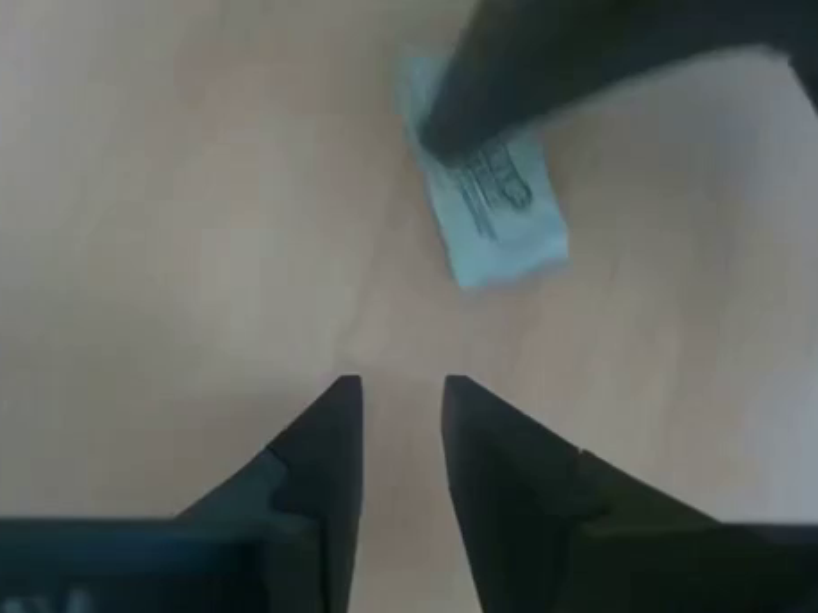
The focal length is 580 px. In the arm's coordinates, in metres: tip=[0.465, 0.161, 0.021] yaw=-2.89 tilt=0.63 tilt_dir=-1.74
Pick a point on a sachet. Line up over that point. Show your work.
Sachet: at (492, 202)
Spot straight below the gripper: (359, 427)
Error right in the picture ≈ 0.037 m
Error up in the picture ≈ 0.059 m
Picture right, in the arm's axes = (cos(yaw), sin(yaw)) = (cos(-2.89), sin(-2.89)) = (-0.969, -0.249)
Picture up, in the arm's axes = (-sin(yaw), cos(yaw)) = (0.249, -0.969)
Move = error right * picture right + error up * picture up = 0.037 * (-0.969, -0.249) + 0.059 * (0.249, -0.969) = (-0.021, -0.066) m
Target = tip + move = (0.465, 0.161) + (-0.021, -0.066) = (0.444, 0.095) m
Length of the move = sqrt((-0.021)^2 + (-0.066)^2) = 0.069 m
Lined up already (within 0.02 m)? 0.069 >= 0.02, so no
